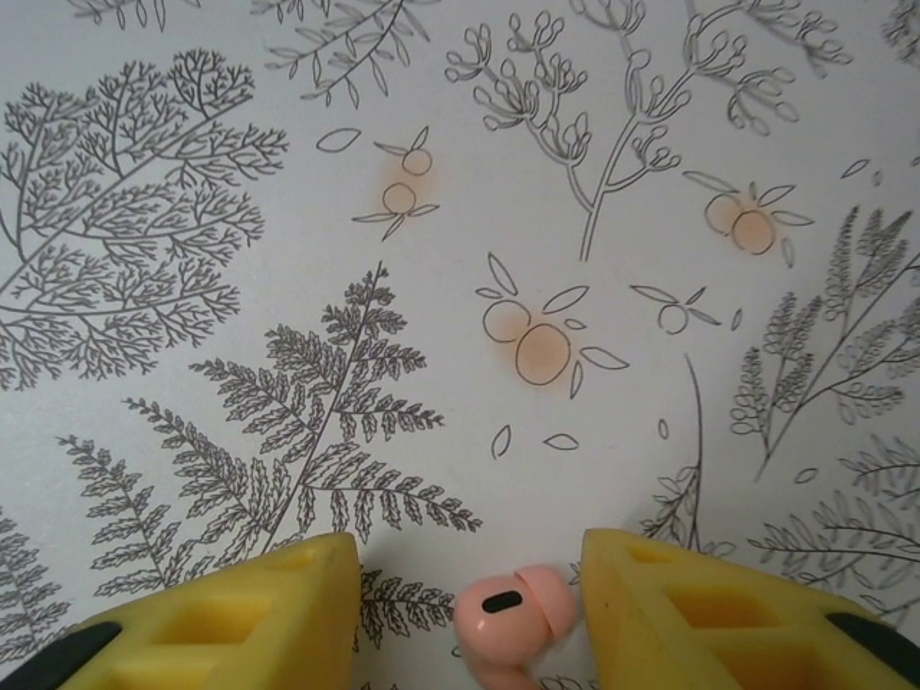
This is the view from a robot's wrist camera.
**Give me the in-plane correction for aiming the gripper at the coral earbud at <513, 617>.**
0.3 in right, 0.5 in down.

